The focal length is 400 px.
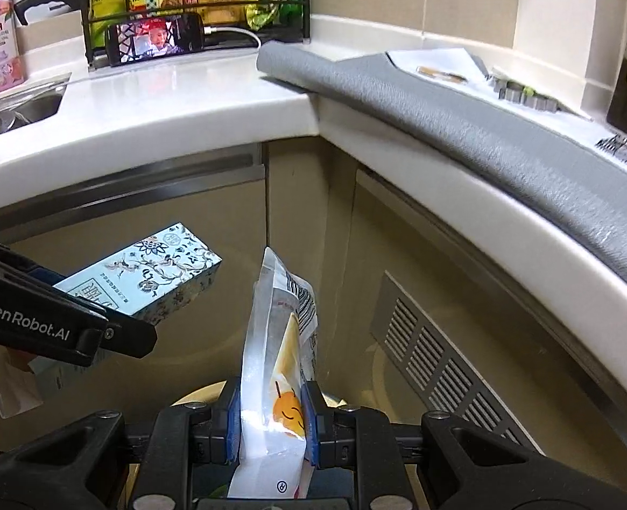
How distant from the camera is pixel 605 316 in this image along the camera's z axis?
154 mm

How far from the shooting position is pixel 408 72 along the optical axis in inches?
17.49

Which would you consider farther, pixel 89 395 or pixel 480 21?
pixel 480 21

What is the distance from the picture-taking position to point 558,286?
0.584 feet

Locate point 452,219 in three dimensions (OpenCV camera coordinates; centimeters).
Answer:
(8.7, -2.3, 24.2)

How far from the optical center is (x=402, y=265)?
337 millimetres

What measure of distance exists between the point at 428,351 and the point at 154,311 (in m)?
0.227

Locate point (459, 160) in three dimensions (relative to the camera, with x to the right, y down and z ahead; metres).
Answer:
(0.087, -0.057, 0.225)

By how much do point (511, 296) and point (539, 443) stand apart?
105mm

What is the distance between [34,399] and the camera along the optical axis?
0.137 meters

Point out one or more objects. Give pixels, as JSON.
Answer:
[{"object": "crumpled clear plastic bag", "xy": [277, 365]}]

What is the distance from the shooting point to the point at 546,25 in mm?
506

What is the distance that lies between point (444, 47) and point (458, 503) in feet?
1.950

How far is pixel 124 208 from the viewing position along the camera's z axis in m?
0.323

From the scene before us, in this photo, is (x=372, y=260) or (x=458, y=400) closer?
(x=458, y=400)

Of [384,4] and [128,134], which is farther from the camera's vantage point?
[384,4]

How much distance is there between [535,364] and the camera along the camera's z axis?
0.729 feet

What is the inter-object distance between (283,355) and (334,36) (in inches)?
26.53
